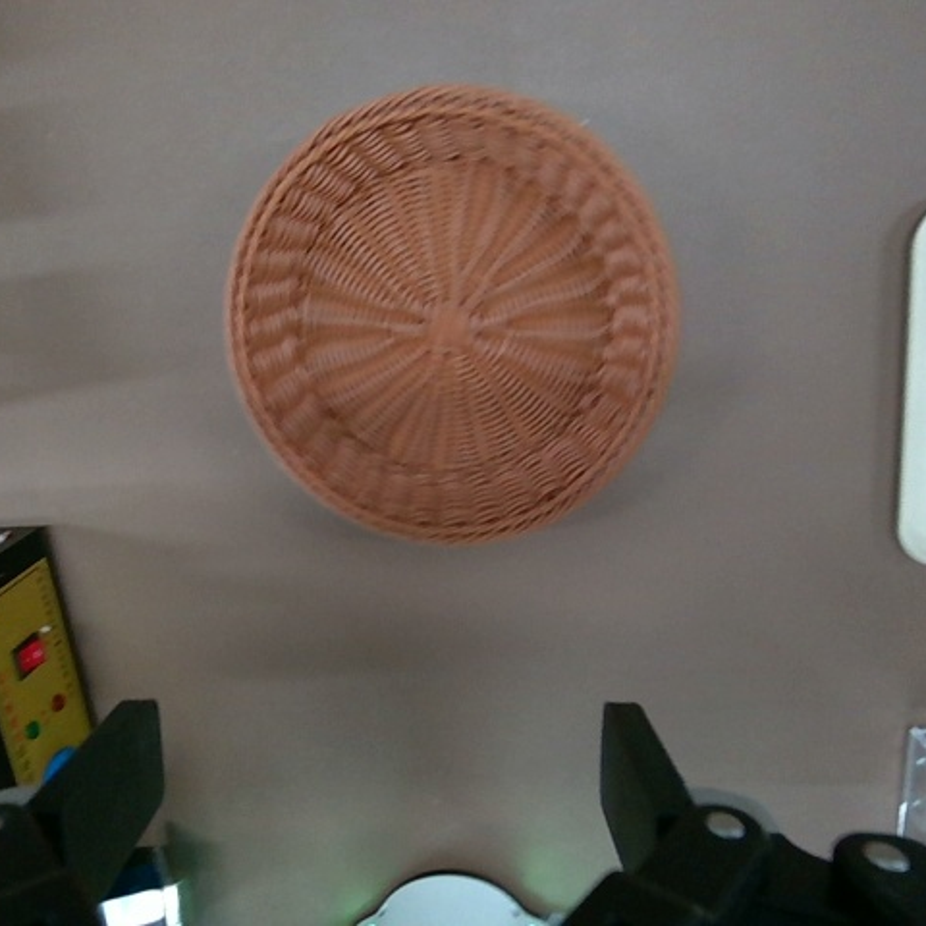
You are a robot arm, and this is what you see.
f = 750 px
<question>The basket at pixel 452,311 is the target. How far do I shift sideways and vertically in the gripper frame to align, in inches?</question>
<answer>0.8 in right, 4.1 in up</answer>
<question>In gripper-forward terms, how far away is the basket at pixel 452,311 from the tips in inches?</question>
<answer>15.0 in</answer>
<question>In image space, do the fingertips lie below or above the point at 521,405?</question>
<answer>below</answer>
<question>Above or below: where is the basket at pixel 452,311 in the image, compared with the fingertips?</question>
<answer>above</answer>
